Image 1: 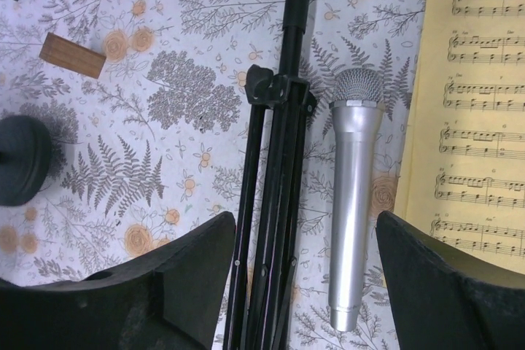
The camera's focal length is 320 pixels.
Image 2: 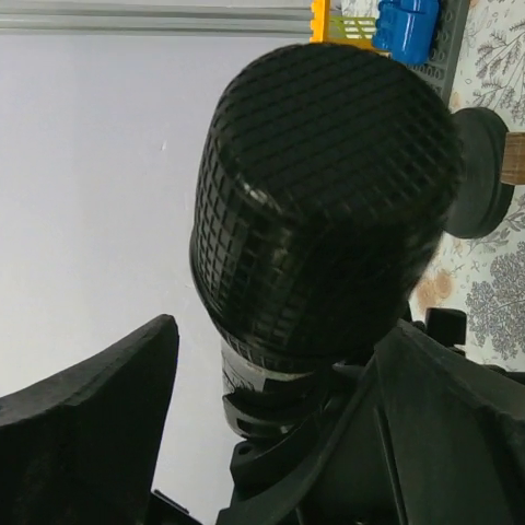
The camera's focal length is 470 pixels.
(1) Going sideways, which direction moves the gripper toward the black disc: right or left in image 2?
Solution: right
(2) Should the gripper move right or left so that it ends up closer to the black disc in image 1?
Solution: left
